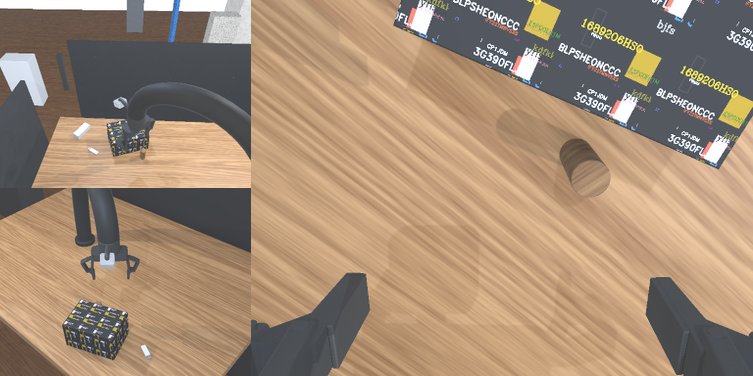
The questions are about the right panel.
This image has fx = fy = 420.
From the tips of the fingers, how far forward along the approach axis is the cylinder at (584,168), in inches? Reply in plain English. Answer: The remaining forward travel before the fingers are even with the cylinder at (584,168) is 4.2 in.
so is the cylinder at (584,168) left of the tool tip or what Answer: No
